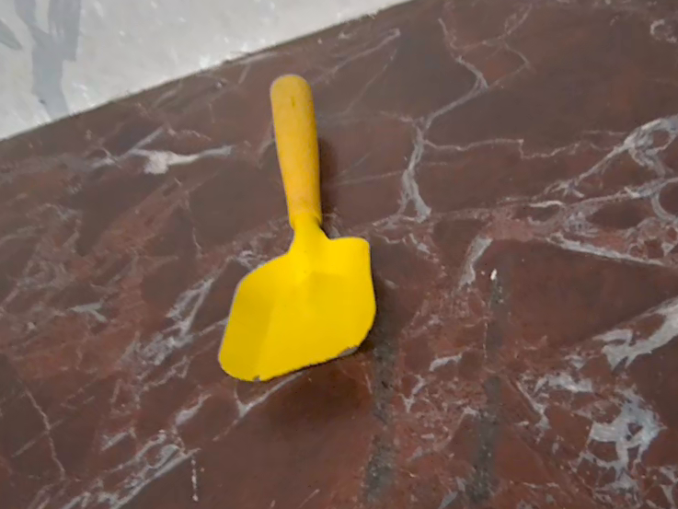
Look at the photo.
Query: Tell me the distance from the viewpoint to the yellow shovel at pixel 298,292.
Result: ~30.4 cm
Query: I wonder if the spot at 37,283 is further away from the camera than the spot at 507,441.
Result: Yep
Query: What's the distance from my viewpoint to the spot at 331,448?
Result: ~25.2 cm
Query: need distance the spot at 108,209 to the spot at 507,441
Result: ~30.5 cm
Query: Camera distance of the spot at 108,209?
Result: ~42.9 cm
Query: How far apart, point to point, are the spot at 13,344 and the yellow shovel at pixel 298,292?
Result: ~17.3 cm
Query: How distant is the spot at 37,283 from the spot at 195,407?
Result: ~16.2 cm
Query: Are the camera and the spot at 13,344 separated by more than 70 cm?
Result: Nope
